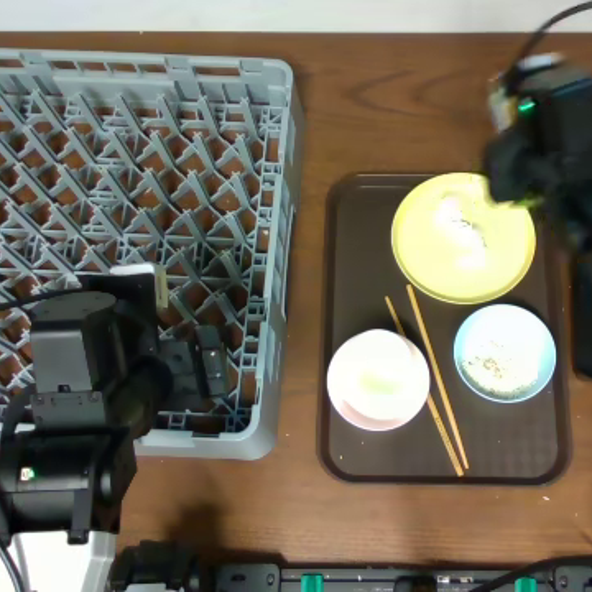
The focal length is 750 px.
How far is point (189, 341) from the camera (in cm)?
63.2
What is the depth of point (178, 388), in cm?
64.7
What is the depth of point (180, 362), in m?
0.638
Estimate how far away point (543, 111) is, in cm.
59.3
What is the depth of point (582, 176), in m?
0.593
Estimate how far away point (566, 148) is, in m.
0.589
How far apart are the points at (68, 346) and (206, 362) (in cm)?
16.6
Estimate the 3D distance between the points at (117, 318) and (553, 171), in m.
0.367
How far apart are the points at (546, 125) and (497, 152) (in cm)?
11.1
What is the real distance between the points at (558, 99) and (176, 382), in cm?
38.9
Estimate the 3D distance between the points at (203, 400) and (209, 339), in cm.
5.3
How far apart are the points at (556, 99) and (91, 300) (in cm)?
38.1
